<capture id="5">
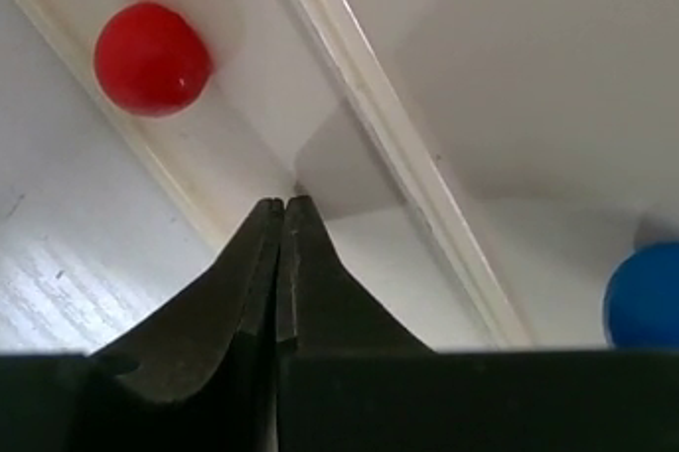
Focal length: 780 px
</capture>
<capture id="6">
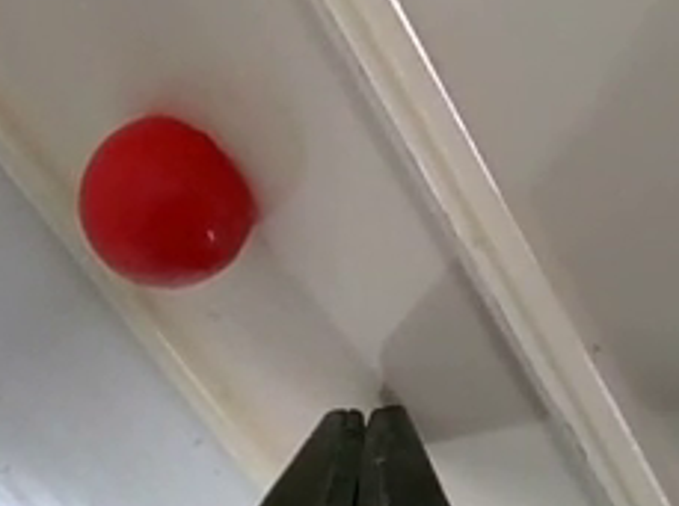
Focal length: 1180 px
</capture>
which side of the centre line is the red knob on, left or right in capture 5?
Left.
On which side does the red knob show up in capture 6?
Left.
